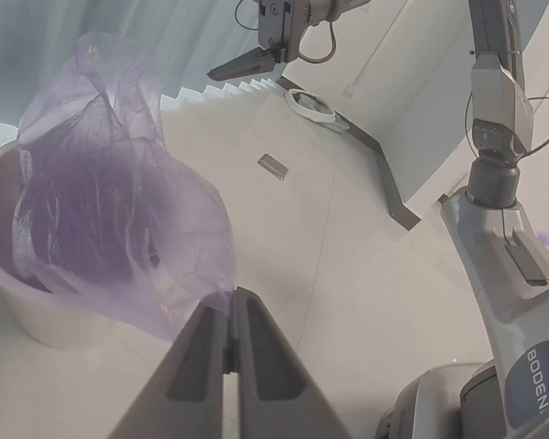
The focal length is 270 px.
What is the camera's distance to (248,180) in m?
0.88

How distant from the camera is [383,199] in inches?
58.55

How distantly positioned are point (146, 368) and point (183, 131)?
2.409 ft

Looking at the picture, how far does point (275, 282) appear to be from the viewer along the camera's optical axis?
0.65 meters

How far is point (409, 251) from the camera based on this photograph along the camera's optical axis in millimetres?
1202

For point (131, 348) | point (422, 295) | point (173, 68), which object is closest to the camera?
point (131, 348)

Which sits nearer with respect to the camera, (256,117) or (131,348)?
(131,348)

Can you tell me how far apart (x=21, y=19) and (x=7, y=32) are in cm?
3.9

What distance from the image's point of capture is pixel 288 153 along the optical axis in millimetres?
1206

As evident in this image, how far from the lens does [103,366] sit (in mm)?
328

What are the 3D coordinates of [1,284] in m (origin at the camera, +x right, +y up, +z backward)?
(-0.196, -0.063, -0.140)

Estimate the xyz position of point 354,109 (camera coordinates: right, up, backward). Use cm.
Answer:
(70.5, 89.6, -213.5)

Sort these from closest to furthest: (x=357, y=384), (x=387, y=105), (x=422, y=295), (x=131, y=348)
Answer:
(x=131, y=348)
(x=357, y=384)
(x=422, y=295)
(x=387, y=105)

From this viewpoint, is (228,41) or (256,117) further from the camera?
(256,117)

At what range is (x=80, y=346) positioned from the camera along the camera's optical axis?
316 mm

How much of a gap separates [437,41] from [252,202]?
206.5 centimetres

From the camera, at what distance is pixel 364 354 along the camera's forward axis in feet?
2.10

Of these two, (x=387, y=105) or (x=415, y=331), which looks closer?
(x=415, y=331)

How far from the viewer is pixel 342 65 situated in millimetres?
1951

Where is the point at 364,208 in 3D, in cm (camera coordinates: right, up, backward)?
(41.8, 4.2, -125.4)

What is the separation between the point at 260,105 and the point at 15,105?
1.31 metres

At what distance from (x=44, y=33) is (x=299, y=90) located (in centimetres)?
197.5
